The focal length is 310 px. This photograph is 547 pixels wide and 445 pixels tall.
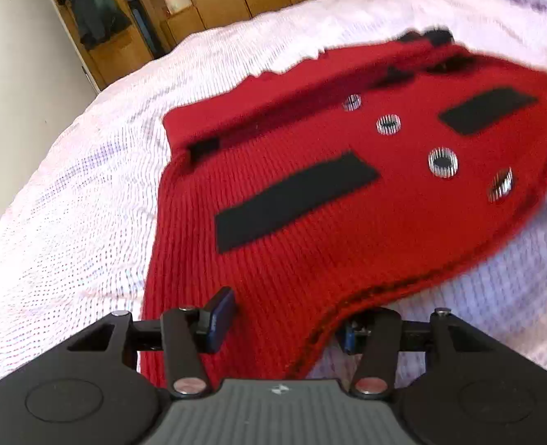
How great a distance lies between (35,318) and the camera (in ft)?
0.800

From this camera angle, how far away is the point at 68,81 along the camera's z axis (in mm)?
2371

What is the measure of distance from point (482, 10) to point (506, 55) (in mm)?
368

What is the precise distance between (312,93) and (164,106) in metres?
0.343

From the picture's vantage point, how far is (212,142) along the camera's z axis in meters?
0.332

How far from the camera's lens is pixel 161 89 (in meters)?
0.663

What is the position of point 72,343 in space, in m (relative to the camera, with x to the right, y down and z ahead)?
(-0.061, 0.036, 0.072)

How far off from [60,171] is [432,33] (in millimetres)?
756

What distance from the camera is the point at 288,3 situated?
2.286m

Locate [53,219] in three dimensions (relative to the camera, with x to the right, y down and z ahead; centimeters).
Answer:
(-34.0, -0.6, 38.3)

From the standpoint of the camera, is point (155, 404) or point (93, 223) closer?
point (155, 404)

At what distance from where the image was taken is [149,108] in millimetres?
574

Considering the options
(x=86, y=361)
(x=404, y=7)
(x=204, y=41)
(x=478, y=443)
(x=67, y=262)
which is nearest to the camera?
(x=478, y=443)

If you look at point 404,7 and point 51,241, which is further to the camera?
point 404,7

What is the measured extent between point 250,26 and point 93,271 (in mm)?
1056

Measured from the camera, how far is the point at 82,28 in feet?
7.062

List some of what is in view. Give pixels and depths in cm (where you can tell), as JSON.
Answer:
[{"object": "checked bedspread", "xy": [56, 232], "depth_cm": 35.0}, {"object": "red knit cardigan", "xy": [303, 220]}]

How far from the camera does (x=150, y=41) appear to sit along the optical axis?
2580 mm
